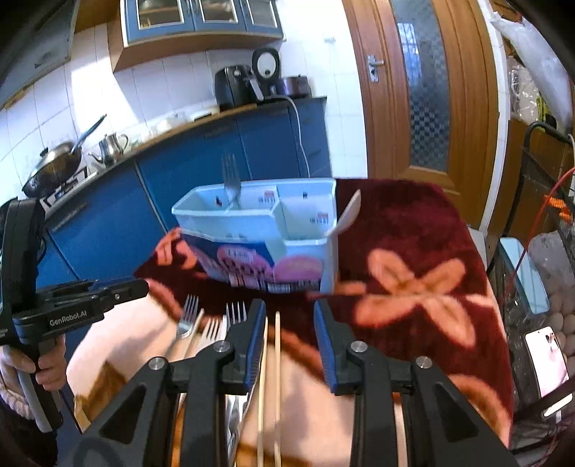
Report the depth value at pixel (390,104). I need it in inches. 39.4 inches
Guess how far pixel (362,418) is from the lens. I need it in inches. 1.8 inches
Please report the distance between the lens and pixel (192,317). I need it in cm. 24.5 centimetres
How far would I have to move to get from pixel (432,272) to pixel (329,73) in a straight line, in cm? 145.9 centimetres
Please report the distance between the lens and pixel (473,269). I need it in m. 0.217 metres
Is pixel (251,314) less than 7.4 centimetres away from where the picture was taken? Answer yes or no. no
